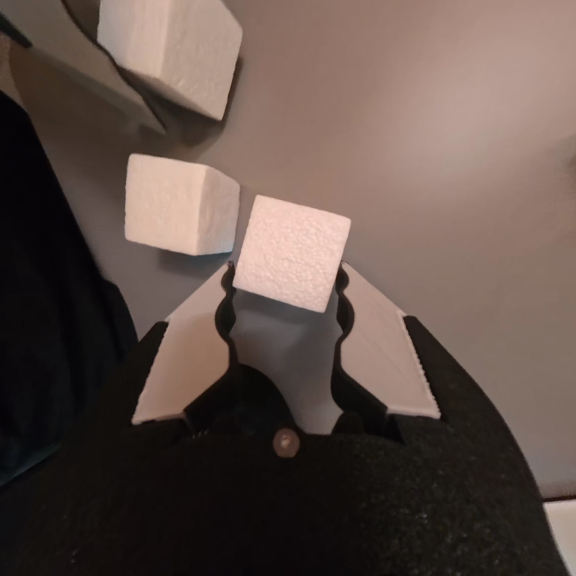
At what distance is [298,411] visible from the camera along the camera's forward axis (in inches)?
7.74

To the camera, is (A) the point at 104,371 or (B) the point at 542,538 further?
(A) the point at 104,371

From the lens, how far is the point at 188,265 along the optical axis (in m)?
0.195

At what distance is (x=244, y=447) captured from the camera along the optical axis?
51 millimetres

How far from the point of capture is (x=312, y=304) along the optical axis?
0.400 ft

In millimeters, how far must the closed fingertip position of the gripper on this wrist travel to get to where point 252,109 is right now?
109

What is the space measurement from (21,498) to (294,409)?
193mm

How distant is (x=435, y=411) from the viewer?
62 mm

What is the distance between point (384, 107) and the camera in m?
0.145

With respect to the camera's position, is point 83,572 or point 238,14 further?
point 238,14

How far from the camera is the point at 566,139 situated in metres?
0.129

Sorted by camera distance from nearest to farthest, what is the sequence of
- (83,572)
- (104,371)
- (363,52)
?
(83,572) → (363,52) → (104,371)

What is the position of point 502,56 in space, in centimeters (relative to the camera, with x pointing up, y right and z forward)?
(12.3, 11.4, 12.9)

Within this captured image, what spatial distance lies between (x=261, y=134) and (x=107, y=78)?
8.4 cm

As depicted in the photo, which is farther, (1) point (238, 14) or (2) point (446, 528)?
(1) point (238, 14)

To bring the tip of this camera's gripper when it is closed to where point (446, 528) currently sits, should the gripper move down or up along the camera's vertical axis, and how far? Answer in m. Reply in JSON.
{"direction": "down", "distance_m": 0.054}

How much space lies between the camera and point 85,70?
11.5 centimetres

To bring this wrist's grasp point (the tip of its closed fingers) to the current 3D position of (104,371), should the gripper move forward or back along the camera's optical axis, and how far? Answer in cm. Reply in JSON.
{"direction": "forward", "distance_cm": 5.2}

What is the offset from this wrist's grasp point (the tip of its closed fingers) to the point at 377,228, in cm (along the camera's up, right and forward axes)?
(2.5, 5.9, 0.5)

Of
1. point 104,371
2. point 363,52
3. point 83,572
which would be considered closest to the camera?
point 83,572

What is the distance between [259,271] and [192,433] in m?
0.075

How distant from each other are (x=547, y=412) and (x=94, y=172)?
0.371 metres

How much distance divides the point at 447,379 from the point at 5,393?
24.2 cm

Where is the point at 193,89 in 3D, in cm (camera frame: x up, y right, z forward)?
(10.9, -5.2, 13.3)

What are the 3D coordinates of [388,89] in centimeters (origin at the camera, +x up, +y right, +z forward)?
(11.7, 5.9, 14.3)

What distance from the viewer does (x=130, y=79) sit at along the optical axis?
0.444 ft

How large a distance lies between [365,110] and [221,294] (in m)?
0.141
